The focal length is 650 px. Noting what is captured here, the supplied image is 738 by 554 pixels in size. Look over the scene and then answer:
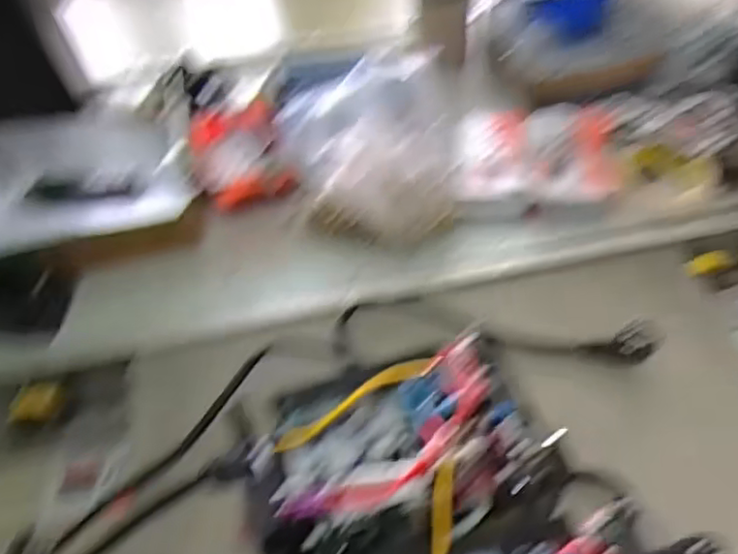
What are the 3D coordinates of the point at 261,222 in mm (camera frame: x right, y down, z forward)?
(-123, -62, 738)

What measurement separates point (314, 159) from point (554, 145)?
0.287 meters

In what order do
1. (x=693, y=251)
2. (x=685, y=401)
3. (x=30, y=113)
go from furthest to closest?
(x=30, y=113) → (x=693, y=251) → (x=685, y=401)

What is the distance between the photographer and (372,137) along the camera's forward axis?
0.708 m

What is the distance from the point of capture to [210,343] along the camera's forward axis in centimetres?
66.2

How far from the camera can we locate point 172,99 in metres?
0.828

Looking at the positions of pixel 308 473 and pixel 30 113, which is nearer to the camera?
pixel 308 473

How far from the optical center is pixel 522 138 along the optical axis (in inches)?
30.84

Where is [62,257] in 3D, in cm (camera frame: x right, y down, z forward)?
(-32.0, -2.1, 67.6)

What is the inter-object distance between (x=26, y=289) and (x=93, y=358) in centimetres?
9.4

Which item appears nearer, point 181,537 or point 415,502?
point 415,502

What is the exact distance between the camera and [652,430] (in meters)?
0.575

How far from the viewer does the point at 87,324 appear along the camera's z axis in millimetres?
669

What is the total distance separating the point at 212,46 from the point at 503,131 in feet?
3.449

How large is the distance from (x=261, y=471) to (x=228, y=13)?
140.1 centimetres

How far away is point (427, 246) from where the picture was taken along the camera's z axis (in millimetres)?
710

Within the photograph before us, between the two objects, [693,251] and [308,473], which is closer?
[308,473]

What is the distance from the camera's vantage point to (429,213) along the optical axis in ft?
2.343

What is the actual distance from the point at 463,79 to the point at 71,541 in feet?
2.499

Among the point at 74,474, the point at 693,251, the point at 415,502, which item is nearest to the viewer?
the point at 415,502

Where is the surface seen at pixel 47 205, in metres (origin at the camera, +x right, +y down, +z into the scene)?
(-0.352, -0.078, 0.711)

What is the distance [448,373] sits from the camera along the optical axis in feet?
1.490

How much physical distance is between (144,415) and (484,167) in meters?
0.463
